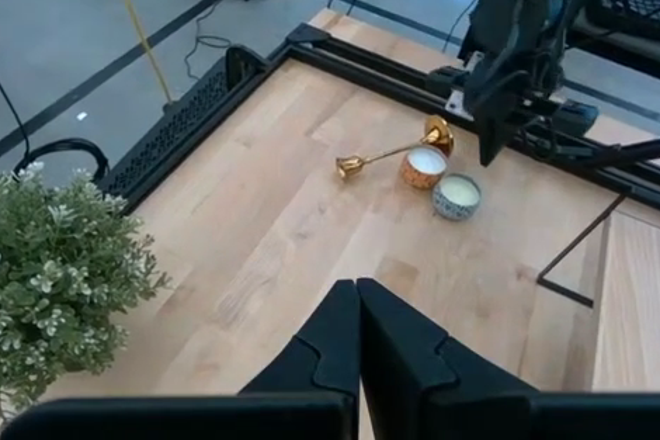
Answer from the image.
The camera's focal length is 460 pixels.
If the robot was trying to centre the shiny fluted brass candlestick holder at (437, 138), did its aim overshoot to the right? no
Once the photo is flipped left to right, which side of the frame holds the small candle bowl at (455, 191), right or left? left
